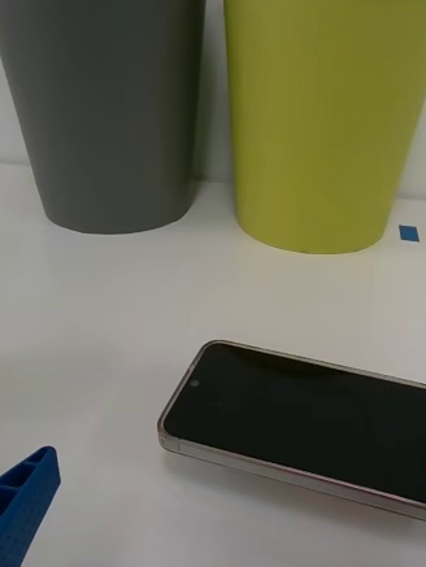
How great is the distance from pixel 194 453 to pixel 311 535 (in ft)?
0.224

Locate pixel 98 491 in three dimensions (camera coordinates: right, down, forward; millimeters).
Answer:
(-58, 105, 255)

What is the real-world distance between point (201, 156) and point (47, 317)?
32.4 centimetres

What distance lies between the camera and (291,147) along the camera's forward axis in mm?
431

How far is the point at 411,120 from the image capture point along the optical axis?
0.434m

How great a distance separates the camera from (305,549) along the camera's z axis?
0.742 feet

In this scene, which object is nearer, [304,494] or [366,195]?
[304,494]

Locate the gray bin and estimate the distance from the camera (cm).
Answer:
(100, 87), 43.5 cm

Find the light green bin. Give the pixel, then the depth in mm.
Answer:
(335, 107), 403 mm

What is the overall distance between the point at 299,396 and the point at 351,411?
27mm

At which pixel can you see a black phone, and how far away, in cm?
(335, 413), 25.0 cm

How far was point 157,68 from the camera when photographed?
444mm

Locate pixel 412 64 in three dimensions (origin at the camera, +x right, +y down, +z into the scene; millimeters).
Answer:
(155, -171, 394)

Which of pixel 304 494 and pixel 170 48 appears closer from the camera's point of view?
pixel 304 494

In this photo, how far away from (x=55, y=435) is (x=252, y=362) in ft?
0.387

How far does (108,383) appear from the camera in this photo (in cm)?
32.5

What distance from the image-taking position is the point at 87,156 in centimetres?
46.9

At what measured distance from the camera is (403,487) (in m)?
0.211

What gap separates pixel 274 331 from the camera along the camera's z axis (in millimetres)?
373

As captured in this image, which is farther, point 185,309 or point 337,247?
point 337,247
